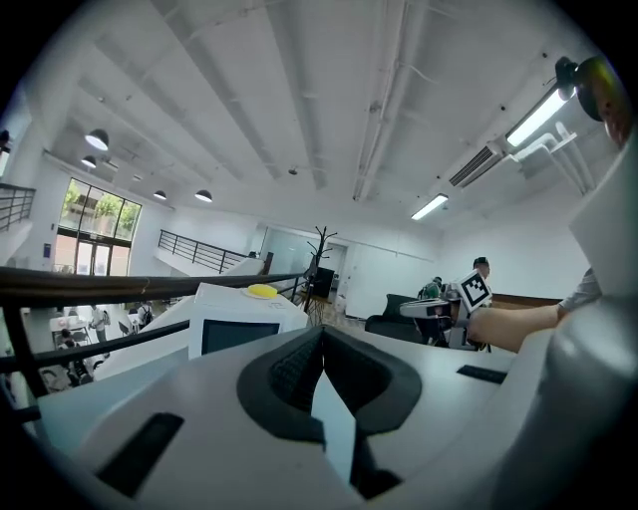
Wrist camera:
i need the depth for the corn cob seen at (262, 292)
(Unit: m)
It's about 0.684 meters away.
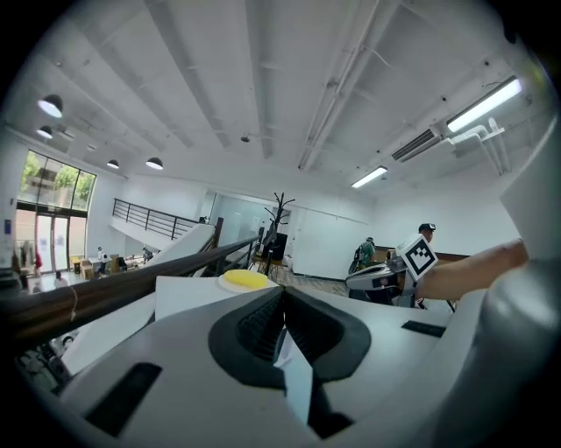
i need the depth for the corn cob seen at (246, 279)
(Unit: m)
It's about 0.446 meters away.
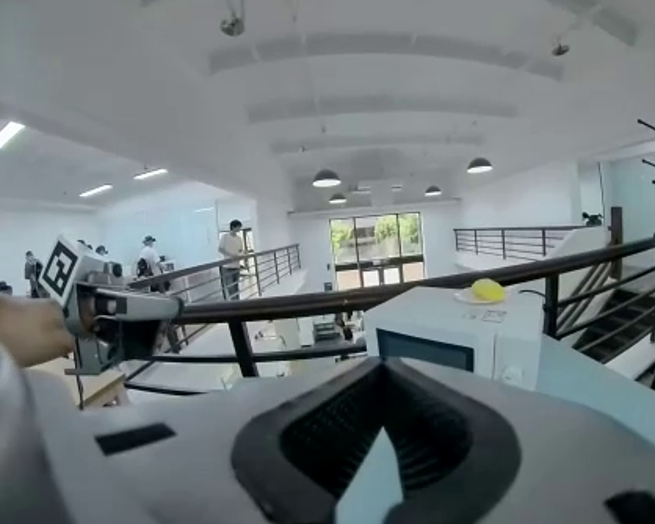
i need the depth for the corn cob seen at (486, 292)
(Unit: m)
It's about 0.530 meters away.
